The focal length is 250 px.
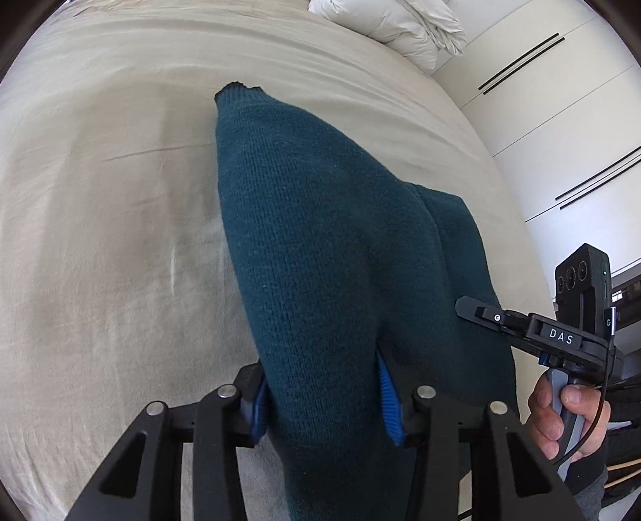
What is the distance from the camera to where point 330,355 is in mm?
86

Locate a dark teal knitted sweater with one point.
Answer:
(324, 239)

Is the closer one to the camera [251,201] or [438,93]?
[251,201]

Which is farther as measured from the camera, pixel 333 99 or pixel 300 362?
pixel 333 99

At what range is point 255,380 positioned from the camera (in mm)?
79

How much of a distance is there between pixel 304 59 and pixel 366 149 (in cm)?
19.6

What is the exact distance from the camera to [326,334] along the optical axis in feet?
0.286

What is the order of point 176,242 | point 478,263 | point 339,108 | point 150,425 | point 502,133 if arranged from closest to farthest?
point 150,425
point 176,242
point 478,263
point 339,108
point 502,133

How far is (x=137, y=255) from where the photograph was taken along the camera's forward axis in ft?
0.346

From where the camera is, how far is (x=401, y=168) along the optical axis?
24.6 cm

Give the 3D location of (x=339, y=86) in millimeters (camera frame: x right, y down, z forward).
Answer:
(23, -226, 271)

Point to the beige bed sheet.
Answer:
[97,239]

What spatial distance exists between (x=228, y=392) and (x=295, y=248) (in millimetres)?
56

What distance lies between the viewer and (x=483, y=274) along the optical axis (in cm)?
19.8

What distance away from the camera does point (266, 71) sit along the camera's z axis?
0.684 feet

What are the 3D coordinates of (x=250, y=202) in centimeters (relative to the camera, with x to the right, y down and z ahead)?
(-2.8, -2.4, 9.8)

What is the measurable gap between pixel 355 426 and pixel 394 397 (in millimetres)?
24

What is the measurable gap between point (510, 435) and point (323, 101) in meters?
0.294

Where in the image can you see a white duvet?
(390, 21)

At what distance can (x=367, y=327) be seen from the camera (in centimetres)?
9.8
